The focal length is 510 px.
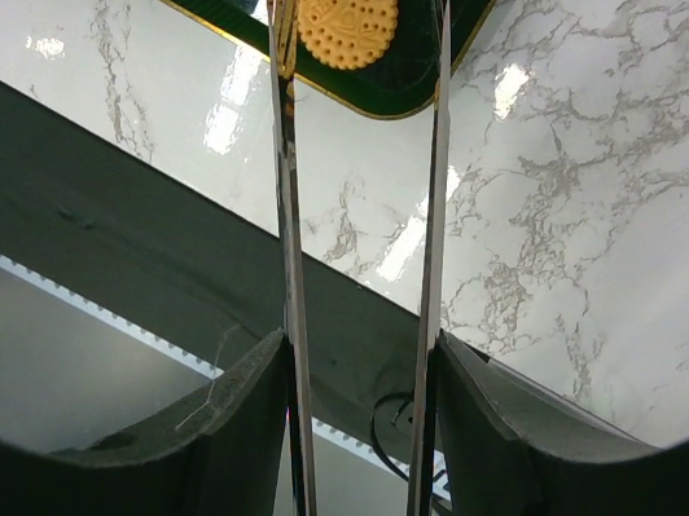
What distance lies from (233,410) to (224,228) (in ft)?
0.77

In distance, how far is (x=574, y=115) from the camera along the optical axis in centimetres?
24.5

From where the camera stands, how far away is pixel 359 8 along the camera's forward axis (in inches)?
9.03

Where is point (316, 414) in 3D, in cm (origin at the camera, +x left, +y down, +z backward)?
(2.0, 11.2, -35.9)

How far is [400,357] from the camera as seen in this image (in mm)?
327

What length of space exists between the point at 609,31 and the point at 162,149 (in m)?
0.24

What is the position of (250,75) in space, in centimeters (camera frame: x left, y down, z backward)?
(4.9, -9.5, -26.9)

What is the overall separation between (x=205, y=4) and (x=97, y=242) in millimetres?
168

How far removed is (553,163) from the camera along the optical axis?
0.26 metres

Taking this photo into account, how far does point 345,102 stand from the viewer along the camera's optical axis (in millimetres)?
242

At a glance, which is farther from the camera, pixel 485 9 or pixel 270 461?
pixel 485 9

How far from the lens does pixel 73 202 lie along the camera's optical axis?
1.058ft

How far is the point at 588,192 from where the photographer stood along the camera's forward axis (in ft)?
0.85

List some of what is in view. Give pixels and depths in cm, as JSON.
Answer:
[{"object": "round orange cookie", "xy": [347, 12], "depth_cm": 23.1}]

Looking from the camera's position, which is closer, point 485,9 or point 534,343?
point 485,9

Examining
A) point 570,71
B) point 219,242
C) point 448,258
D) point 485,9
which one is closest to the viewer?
point 485,9

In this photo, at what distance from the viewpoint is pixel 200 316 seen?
1.125 ft

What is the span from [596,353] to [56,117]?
0.35 metres
